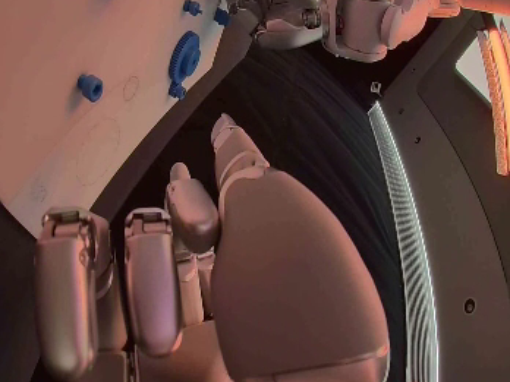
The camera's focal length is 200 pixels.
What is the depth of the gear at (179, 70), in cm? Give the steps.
True size: about 7.9 cm
Endpoints: (169, 94), (195, 34)
Size in pixels = sqrt((195 - 169)^2 + (94 - 34)^2) = 65 px
Distance = focal length * true size / size in pixels = 200 * 7.9 / 65 = 24.3 cm
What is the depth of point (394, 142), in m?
1.90
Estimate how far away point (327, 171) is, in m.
1.19
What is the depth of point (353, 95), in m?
2.45
